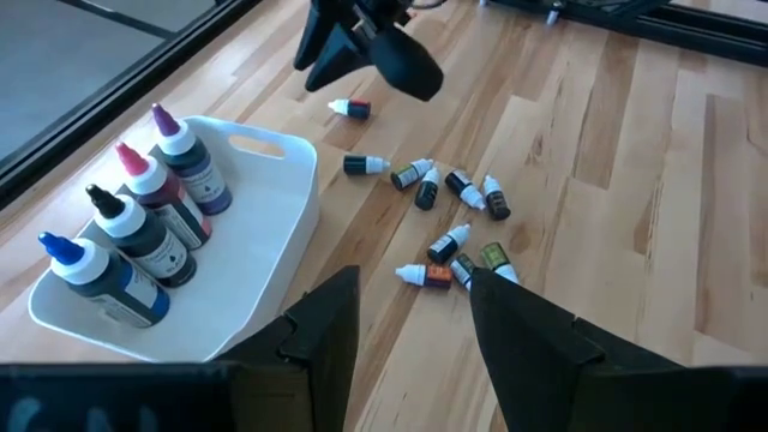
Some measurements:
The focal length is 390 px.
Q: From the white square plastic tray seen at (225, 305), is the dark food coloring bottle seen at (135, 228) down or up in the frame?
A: up
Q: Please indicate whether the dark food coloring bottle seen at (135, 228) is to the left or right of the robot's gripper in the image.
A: left
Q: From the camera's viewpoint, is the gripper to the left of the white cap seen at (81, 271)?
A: no
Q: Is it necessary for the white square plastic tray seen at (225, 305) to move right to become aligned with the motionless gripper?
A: yes
